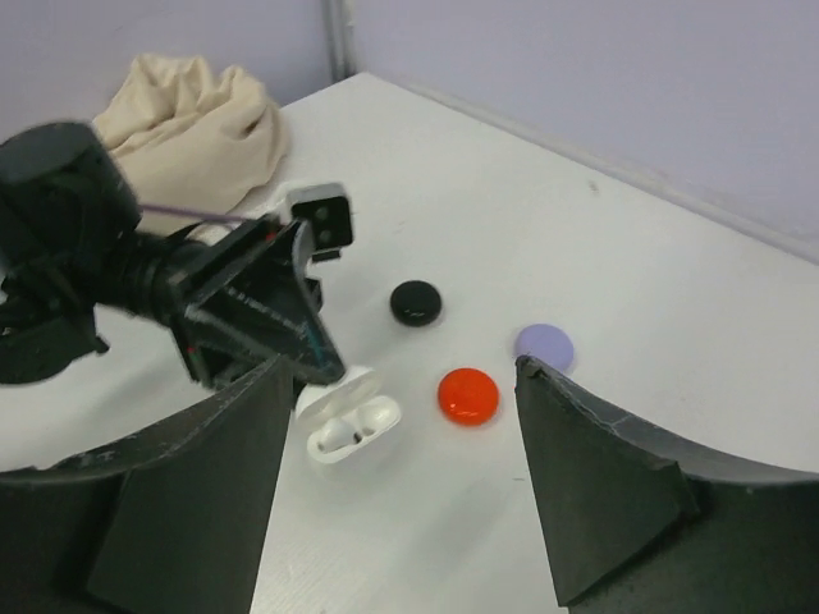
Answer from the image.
Query: Direction check: does moving the lilac disc @ 541,342 to the white earbud mean going left or right in the image?
Result: Left.
Query: Moving 3 centimeters along the pointing direction, do the gripper's fingertips overshoot the white earbud? True or false?
Result: True.
Query: With the lilac disc @ 541,342 as the destination, does the white earbud travel closer to the camera or farther from the camera?
Result: Farther.
